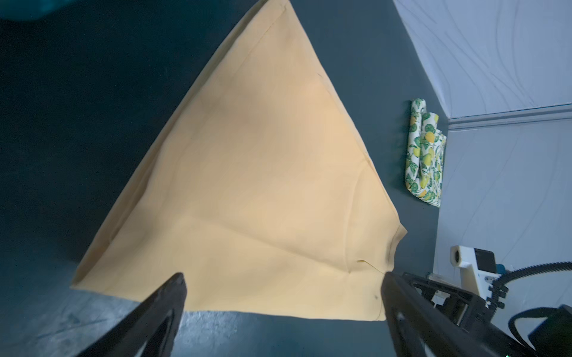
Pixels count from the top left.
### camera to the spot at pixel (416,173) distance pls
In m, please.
0.401 meters

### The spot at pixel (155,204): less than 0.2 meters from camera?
yes

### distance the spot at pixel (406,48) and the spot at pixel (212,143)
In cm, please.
45.1 centimeters

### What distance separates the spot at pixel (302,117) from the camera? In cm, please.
21.5 centimeters

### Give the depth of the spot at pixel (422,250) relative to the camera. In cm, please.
51.7 centimeters

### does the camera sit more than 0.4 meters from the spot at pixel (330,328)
no

